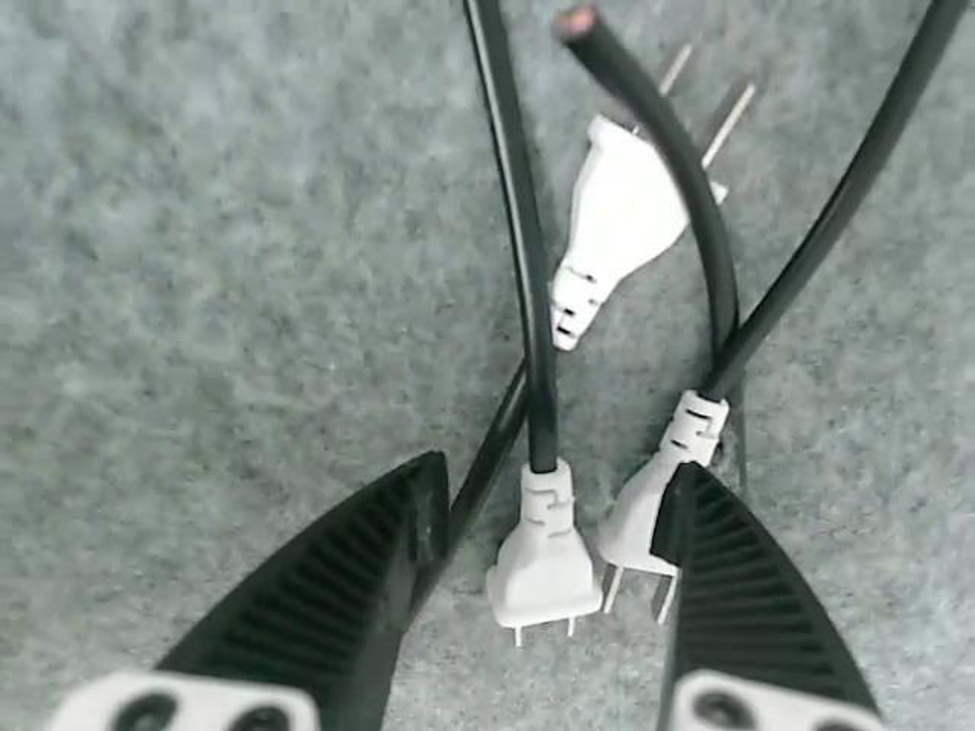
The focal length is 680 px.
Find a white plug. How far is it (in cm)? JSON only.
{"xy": [543, 579], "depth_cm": 15.5}
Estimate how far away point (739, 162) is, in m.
0.13
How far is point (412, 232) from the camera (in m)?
0.13
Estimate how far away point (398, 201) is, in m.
0.13
